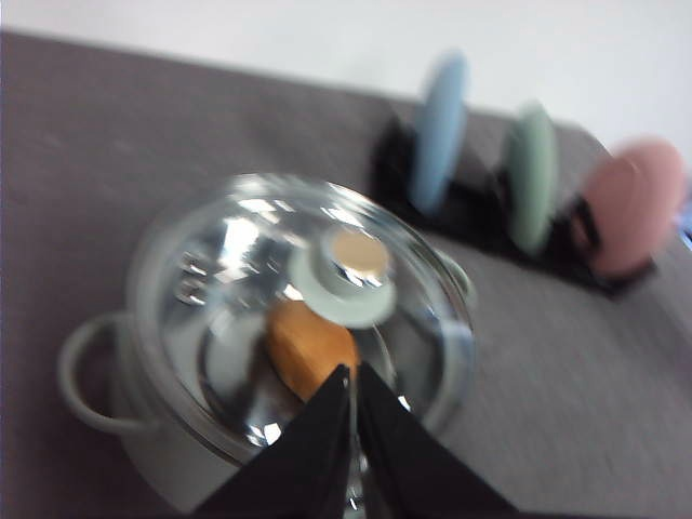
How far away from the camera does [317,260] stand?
296 millimetres

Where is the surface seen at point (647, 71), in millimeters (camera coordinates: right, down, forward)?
(585, -381, 1005)

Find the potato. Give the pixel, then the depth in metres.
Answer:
(308, 346), 0.359 metres

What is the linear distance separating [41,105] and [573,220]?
690 mm

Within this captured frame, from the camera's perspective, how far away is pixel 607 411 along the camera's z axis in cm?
58.0

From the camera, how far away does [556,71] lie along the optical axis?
3.086 ft

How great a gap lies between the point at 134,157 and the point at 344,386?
1.682ft

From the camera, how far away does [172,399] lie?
261mm

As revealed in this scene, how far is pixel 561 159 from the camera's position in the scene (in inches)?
37.92

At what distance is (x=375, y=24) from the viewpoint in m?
0.765

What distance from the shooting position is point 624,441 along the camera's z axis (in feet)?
1.841

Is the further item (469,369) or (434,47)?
(434,47)

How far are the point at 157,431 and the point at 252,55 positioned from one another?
24.16 inches

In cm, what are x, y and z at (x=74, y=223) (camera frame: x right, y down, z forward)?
(-26.7, -3.3, 46.2)

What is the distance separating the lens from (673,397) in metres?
0.644

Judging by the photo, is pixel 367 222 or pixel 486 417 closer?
pixel 367 222

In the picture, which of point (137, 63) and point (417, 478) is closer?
point (417, 478)

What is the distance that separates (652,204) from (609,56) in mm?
496
